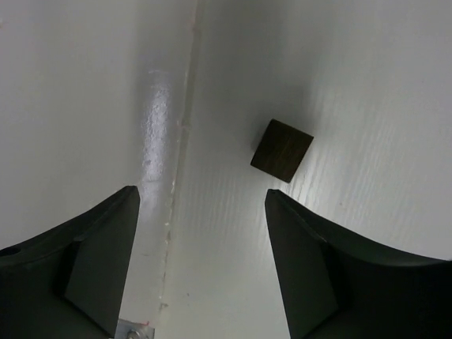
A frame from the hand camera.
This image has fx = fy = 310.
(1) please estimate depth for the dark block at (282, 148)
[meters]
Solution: It's about 0.204m away.
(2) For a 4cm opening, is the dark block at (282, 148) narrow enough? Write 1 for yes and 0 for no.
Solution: 1
